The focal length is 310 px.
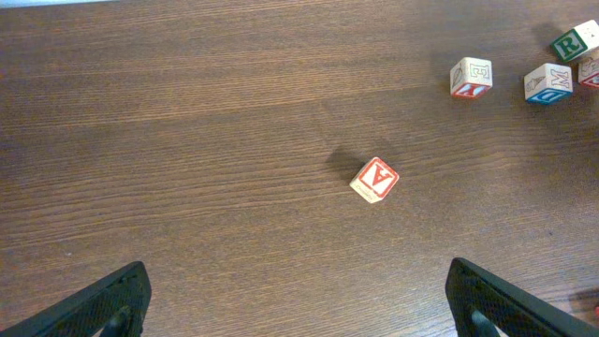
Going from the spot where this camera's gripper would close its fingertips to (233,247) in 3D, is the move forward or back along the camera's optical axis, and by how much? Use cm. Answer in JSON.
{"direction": "forward", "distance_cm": 18.9}

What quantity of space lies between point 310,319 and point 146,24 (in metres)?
0.350

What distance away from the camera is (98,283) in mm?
75

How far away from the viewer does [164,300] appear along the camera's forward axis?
0.268 m

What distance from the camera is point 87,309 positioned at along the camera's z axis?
0.223ft

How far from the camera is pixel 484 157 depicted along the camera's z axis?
330 mm

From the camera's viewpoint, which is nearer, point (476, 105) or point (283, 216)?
point (283, 216)

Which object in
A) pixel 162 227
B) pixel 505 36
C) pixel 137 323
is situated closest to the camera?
pixel 137 323

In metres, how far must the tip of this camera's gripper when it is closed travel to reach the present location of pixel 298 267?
0.199

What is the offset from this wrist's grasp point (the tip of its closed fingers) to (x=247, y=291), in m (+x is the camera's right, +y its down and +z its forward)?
(-0.047, 0.078, 0.181)

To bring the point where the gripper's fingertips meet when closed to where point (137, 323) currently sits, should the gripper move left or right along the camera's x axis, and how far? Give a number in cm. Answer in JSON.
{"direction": "left", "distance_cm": 4.6}

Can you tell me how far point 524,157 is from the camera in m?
0.335

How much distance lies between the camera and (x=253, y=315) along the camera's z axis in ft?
0.892

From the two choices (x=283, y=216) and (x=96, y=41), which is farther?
(x=96, y=41)

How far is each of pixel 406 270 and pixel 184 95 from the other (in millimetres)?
285

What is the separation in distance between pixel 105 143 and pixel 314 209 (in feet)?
0.705

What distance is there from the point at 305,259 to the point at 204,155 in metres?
0.142

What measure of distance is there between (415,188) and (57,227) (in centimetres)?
34.4

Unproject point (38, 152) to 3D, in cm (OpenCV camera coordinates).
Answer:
(-25.1, -1.6, 28.9)

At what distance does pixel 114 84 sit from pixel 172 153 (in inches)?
3.87

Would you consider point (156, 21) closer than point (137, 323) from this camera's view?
No

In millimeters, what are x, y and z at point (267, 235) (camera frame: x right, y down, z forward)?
(-32, 63, 290)

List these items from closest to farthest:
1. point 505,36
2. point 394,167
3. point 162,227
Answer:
point 162,227 → point 394,167 → point 505,36

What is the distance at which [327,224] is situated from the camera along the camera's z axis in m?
0.297

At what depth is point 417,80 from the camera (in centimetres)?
34.6

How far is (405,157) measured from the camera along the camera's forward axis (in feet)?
1.055

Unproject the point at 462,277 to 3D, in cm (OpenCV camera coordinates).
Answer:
(4.6, 3.1, 8.6)
